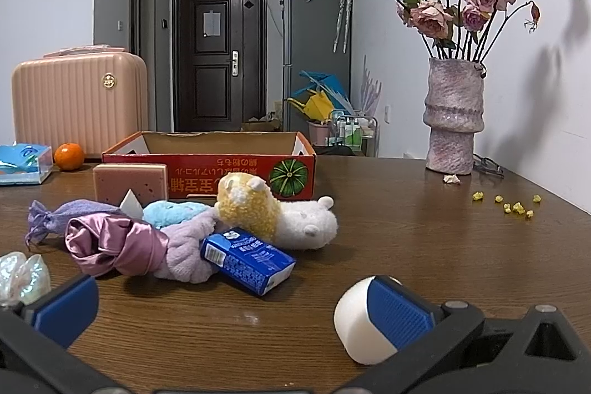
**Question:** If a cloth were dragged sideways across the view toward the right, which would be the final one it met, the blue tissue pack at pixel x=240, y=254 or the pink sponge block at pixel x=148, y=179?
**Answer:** The blue tissue pack

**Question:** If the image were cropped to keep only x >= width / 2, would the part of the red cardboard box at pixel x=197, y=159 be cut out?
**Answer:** Yes

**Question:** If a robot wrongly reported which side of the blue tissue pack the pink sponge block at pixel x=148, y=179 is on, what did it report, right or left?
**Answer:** Right

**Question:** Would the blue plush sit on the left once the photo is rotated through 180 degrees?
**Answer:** No

